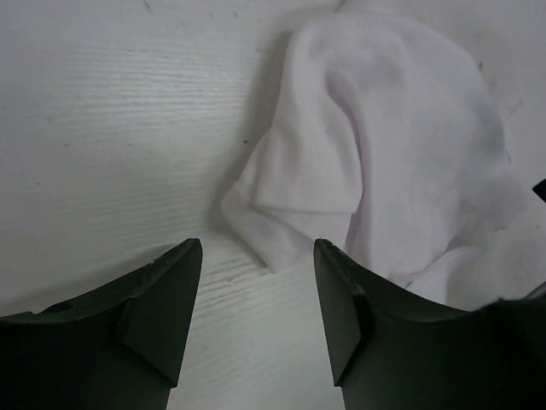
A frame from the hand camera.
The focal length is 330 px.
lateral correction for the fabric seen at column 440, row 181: Right.
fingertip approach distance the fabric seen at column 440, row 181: 10.9 centimeters.
